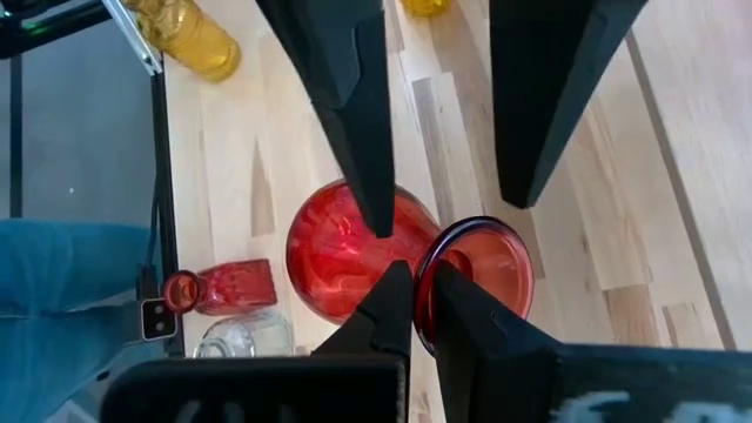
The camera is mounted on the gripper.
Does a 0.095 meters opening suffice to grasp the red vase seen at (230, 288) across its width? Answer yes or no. Yes.
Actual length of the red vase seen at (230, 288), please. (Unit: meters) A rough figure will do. 0.11
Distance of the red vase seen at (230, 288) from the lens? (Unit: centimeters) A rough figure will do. 36
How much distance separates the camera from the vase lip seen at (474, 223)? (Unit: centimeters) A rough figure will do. 10
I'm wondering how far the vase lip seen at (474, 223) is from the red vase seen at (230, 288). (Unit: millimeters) 312
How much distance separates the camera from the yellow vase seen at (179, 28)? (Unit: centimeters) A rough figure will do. 39
